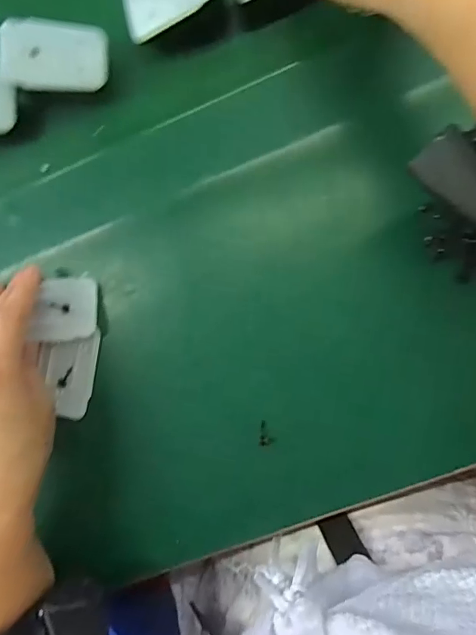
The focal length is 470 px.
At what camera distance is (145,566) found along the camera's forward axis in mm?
336

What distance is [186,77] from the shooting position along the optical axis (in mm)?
352

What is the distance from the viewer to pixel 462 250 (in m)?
0.308

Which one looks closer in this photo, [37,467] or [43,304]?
[37,467]

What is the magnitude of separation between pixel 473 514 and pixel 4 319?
0.352 m

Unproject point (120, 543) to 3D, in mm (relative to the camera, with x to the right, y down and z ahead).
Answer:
(-85, 164, 333)

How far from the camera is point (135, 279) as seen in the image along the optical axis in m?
0.345

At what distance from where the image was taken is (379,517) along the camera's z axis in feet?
1.104

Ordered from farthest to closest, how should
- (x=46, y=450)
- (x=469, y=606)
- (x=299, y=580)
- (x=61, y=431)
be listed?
(x=61, y=431) → (x=46, y=450) → (x=299, y=580) → (x=469, y=606)

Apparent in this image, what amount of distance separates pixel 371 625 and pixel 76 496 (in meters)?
0.209

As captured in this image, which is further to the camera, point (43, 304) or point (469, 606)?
point (43, 304)

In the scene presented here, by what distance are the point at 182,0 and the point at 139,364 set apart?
0.249 metres

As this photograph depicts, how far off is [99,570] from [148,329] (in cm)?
17.4

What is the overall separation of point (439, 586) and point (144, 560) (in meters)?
0.202

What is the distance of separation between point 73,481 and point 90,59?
0.949 feet

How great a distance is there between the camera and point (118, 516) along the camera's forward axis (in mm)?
337

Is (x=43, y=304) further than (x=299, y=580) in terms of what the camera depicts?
Yes

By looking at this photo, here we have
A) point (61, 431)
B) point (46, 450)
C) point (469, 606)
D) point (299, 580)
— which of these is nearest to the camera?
point (469, 606)

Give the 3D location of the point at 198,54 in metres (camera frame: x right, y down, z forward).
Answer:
(-0.029, -0.190, 0.348)

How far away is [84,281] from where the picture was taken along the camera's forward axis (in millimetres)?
339

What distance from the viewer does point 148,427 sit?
35.5 cm

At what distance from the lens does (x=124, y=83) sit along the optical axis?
342 millimetres

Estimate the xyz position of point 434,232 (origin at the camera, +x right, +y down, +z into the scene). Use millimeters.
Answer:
(130, -56, 314)
